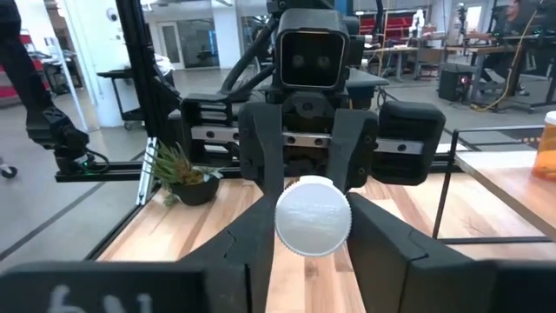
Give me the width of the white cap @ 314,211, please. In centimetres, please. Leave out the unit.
2.6
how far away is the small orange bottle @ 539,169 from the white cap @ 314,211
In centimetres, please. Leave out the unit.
33.4
